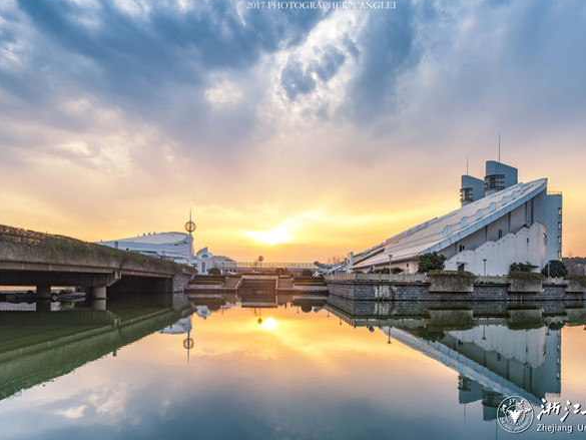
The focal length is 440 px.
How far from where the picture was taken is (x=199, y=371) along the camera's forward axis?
975 cm

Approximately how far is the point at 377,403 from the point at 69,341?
11.1 metres

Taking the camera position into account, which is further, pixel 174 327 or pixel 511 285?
pixel 511 285

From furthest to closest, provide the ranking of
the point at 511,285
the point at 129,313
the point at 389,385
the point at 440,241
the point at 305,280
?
1. the point at 305,280
2. the point at 440,241
3. the point at 511,285
4. the point at 129,313
5. the point at 389,385

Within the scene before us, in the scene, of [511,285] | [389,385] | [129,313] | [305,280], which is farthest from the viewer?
[305,280]

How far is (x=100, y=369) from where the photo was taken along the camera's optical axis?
10.3 meters

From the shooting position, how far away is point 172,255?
7943 centimetres

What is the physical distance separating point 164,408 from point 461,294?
27.1 metres

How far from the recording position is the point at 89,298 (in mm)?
33701

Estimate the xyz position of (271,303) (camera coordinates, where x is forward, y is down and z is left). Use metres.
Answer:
(31.45, 5.94, 1.45)

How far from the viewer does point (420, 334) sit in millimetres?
15615

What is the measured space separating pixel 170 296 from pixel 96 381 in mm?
28887

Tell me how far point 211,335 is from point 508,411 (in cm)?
1030

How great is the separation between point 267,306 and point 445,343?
649 inches

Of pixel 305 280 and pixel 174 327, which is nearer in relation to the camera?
pixel 174 327

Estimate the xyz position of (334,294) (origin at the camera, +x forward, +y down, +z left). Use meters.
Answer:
(39.27, 6.69, -3.75)

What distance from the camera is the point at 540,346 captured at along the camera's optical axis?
1333cm

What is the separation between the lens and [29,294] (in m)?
33.3

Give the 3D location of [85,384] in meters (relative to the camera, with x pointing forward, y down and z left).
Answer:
(8.97, 3.24, 4.06)

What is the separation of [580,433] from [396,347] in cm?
683

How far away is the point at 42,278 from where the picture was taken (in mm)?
27447

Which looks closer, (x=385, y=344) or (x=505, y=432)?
(x=505, y=432)

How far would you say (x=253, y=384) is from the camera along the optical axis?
339 inches
